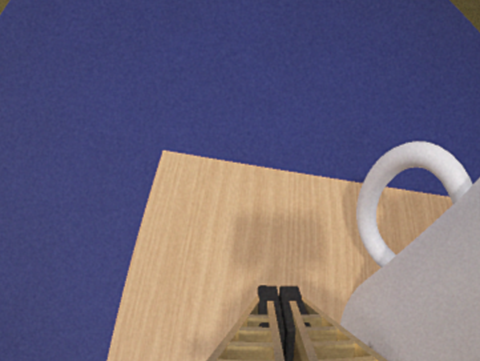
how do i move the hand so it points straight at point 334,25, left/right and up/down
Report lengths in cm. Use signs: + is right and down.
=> [+7.6, -17.3]
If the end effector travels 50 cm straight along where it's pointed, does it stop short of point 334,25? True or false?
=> false
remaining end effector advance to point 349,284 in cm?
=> 6.9
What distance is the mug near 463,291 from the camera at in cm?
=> 8.4
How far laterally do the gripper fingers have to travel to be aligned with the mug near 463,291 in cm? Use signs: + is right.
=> +5.0
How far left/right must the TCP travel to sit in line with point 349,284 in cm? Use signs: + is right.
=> +4.5
